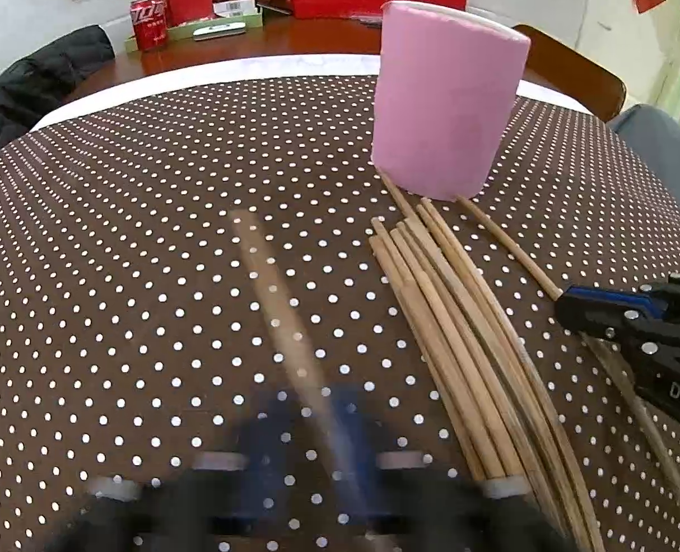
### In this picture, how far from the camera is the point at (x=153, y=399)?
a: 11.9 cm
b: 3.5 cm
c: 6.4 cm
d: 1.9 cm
a: 11.9 cm

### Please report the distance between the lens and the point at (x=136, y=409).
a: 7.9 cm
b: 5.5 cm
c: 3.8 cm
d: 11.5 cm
d: 11.5 cm

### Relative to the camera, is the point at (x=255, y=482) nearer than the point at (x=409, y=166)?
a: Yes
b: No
a: Yes

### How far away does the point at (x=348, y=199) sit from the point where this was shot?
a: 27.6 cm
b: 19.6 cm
b: 19.6 cm

